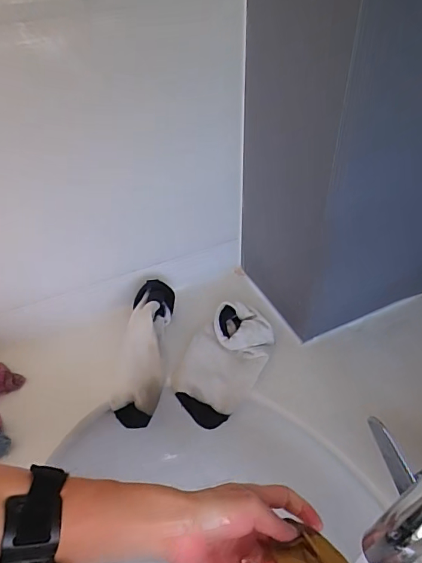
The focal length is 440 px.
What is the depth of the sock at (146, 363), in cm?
55.1
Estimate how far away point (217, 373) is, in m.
0.514
